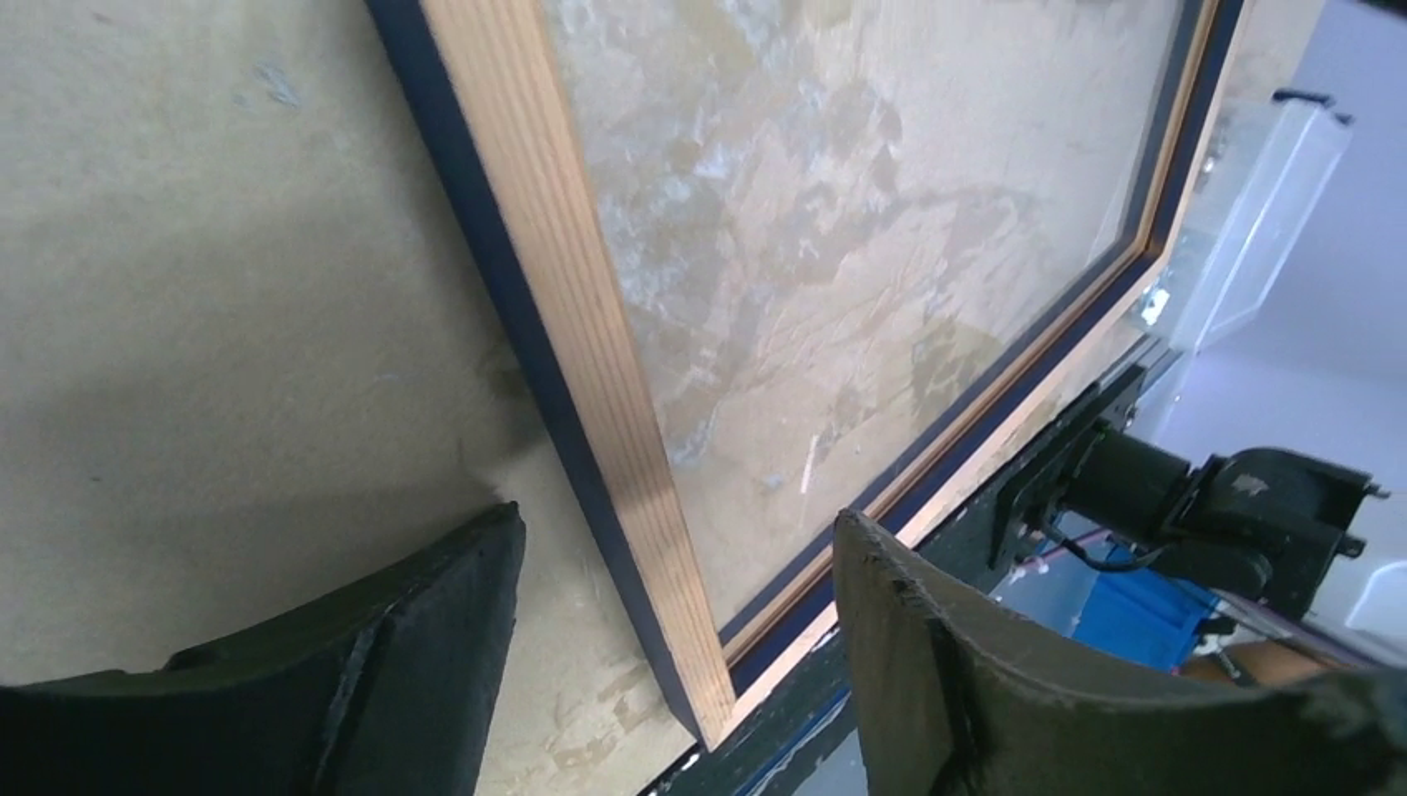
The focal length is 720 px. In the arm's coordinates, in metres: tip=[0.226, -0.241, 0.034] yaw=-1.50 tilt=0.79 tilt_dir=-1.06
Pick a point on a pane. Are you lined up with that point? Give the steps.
Pane: at (861, 158)
Where the gripper would land if lowered straight down: (650, 501)
Gap right in the image ~ 0.081 m
Gap up in the image ~ 0.059 m
Image right, in the arm's axes = (cos(yaw), sin(yaw)) = (cos(-1.50), sin(-1.50)) = (0.071, -0.997)
Image up, in the arm's axes = (-sin(yaw), cos(yaw)) = (0.997, 0.071)
Move = gap right * image right + gap up * image up = 0.081 * (0.071, -0.997) + 0.059 * (0.997, 0.071) = (0.065, -0.077) m
Goal = tip + move = (0.226, -0.241) + (0.065, -0.077) = (0.291, -0.318) m
Length of the move = sqrt(0.065**2 + (-0.077)**2) = 0.101 m
Lined up (within 0.02 m)? 0.101 >= 0.02, so no
